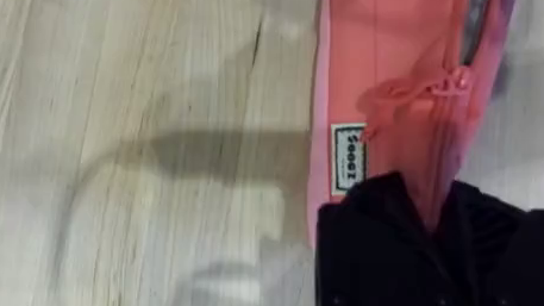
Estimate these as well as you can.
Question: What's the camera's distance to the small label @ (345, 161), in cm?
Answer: It's 20.0 centimeters away.

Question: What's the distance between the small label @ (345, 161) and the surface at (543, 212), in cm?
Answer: Close to 8.3 centimeters.

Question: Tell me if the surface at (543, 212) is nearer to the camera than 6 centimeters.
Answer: Nope

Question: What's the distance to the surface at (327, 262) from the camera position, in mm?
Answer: 135 millimeters.

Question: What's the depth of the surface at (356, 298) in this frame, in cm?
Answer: About 12.2 centimeters from the camera.

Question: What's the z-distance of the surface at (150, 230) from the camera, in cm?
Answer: 26.1 centimeters.

